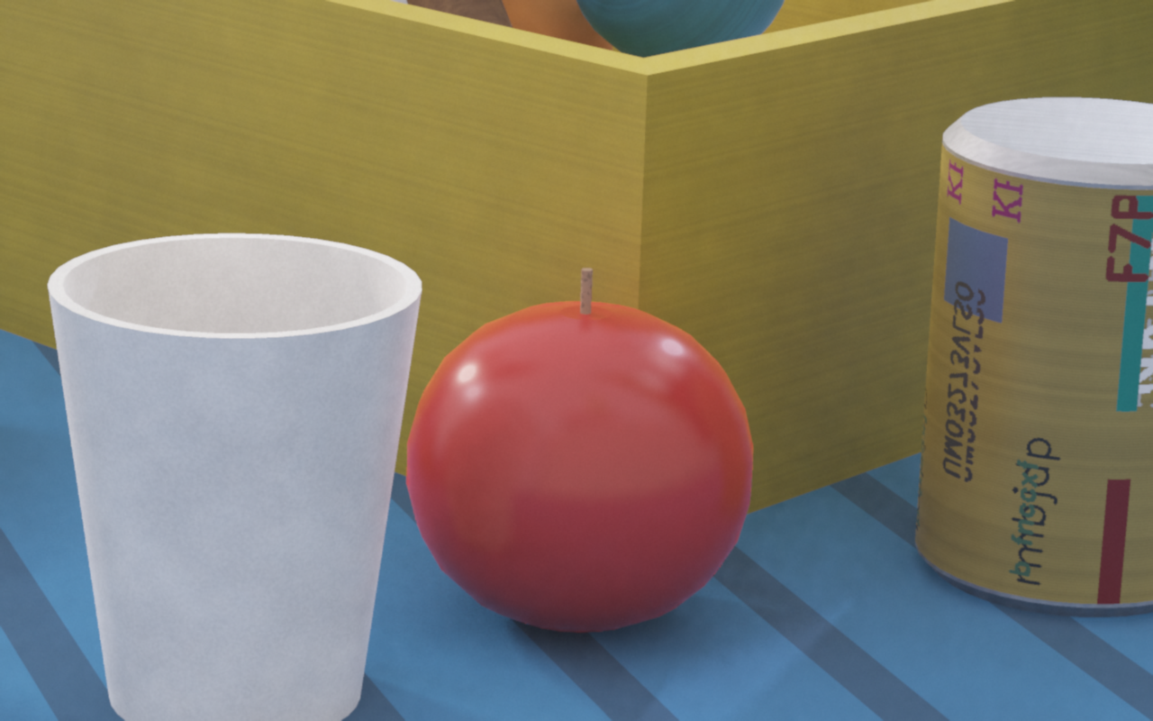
farther object (pixel (180,33) | pixel (617,483)): Pixel (180,33).
estimated depth of pixel (832,36): 81.3 centimeters.
the cup @ (234,464) camera distance: 65.9 centimeters.
far object pixel (186,87) vs pixel (365,654): Pixel (186,87).
